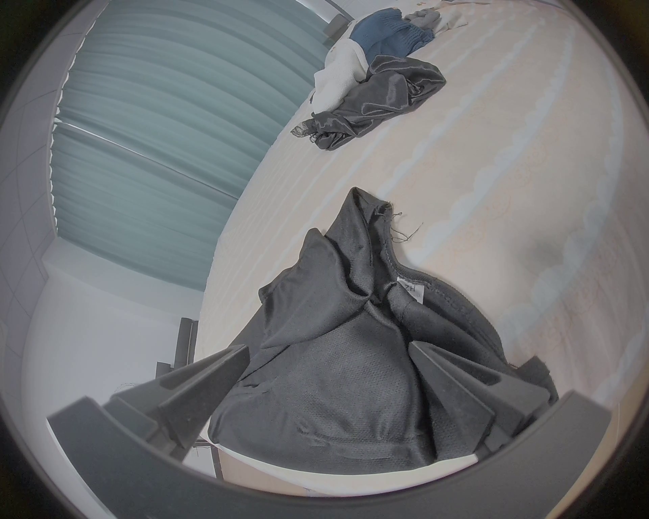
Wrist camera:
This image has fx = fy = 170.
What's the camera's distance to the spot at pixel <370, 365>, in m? It's roughly 0.101 m from the lens.
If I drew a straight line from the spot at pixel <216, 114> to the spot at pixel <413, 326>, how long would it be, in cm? Best guess: 172.5 cm.
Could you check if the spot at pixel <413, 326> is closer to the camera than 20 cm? Yes.
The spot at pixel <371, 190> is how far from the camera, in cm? Roughly 17.8 cm.
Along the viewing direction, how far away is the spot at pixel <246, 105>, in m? Depth: 1.011 m.
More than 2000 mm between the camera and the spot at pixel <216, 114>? No.
